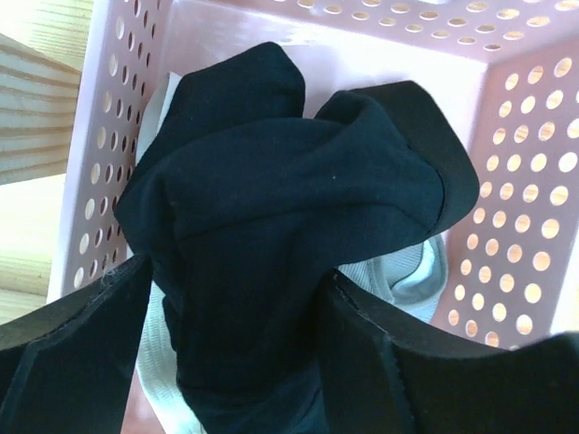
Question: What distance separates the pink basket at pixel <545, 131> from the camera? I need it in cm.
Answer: 20.2 cm

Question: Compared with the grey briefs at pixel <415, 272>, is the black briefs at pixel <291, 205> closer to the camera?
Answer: yep

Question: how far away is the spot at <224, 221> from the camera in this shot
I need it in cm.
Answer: 12.0 cm

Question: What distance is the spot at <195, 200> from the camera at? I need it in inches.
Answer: 4.8 in

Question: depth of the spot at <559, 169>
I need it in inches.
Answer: 7.5 in

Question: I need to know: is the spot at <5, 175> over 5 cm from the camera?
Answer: yep

